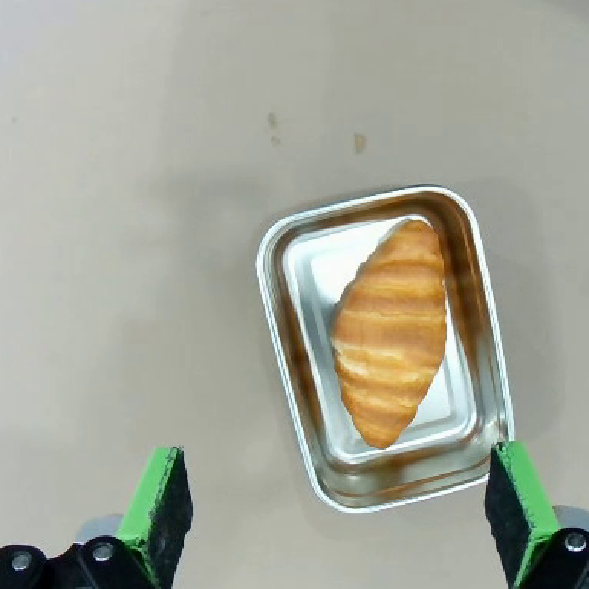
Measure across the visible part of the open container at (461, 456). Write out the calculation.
True size ≈ 20.4 cm
Edge pixels: (355, 199), (423, 499)
Size in the image = √((423 - 355)² + (499 - 199)²) = 308 px
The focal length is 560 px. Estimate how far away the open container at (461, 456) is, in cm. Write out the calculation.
Depth = focal length · true size / size in the image = 560 · 20.4 / 308 = 37.1 cm
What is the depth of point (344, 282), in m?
0.358
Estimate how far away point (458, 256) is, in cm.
34.1
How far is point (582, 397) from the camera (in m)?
0.369
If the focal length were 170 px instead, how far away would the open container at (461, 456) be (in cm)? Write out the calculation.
Depth = focal length · true size / size in the image = 170 · 20.4 / 308 = 11.3 cm
